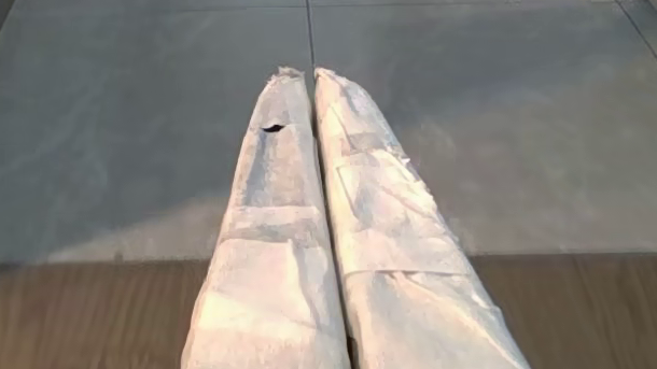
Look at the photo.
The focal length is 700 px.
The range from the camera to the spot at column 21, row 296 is 877 millimetres.
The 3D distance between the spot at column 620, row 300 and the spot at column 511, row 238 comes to 149 millimetres.
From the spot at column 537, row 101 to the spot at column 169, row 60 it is 635 millimetres.
